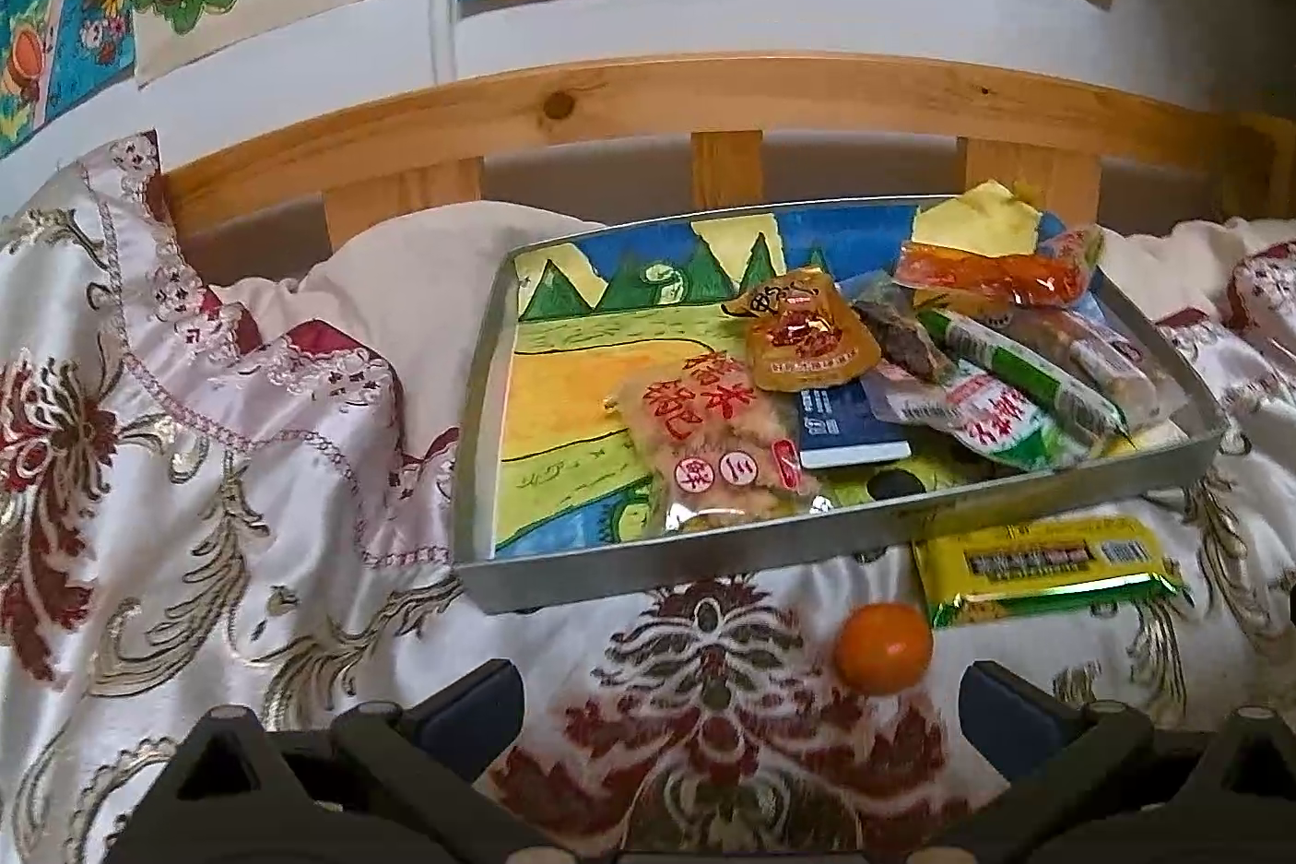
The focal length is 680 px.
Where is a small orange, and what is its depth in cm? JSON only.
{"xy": [883, 645], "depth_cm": 22.8}
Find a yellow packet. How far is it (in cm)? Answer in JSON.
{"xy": [991, 574], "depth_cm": 25.3}
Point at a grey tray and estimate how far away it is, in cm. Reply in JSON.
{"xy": [514, 583], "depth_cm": 25.6}
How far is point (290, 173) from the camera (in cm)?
36.2
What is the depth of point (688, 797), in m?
0.192
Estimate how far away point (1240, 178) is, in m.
0.432
